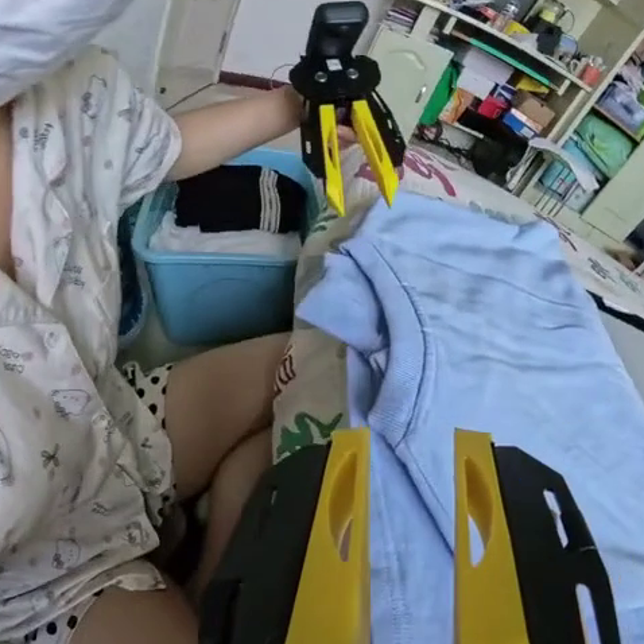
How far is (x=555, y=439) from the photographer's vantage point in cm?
29.0

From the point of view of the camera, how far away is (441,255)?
1.449 feet

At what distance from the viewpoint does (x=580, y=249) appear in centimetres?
72.9

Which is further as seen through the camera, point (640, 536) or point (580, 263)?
point (580, 263)

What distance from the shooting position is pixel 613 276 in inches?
28.45

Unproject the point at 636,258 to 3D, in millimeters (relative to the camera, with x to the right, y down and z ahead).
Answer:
(2206, -641, 2219)

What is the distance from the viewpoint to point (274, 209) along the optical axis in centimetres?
95.6

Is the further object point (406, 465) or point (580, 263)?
point (580, 263)

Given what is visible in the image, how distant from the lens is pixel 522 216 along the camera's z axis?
2.293 ft

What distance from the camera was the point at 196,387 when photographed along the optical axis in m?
0.554

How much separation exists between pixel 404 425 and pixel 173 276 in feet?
2.029

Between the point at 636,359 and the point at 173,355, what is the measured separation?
93.6cm

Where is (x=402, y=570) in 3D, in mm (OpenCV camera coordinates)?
(44, 148, 193)

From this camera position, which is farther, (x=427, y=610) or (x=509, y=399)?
(x=509, y=399)

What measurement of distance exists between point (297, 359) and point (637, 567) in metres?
0.433

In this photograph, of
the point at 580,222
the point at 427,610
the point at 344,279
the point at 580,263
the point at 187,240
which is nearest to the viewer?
the point at 427,610

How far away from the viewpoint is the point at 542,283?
468 millimetres

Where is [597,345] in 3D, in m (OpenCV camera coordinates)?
(0.337, 0.010, 0.397)

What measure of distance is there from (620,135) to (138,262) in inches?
104.19

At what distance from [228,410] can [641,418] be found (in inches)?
21.53

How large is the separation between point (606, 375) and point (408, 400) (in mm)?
283

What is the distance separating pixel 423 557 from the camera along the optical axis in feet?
0.658

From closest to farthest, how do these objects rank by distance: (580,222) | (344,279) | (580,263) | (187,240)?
1. (344,279)
2. (580,263)
3. (187,240)
4. (580,222)
